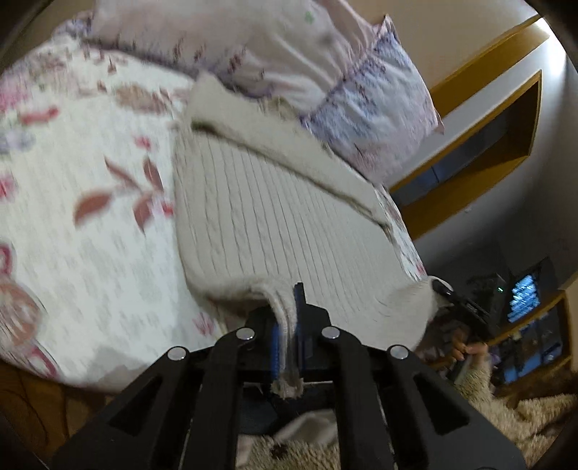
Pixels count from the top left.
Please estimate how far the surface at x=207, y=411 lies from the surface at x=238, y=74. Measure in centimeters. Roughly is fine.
42 cm or so.
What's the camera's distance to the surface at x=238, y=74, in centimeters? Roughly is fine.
30 cm, roughly.
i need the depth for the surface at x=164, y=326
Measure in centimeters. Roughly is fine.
Depth: 10 cm.
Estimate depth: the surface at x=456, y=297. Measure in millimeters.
Maybe 284 mm.
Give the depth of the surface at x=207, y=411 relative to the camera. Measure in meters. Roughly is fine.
It's about 0.04 m away.
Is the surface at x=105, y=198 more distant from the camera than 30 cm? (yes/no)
no
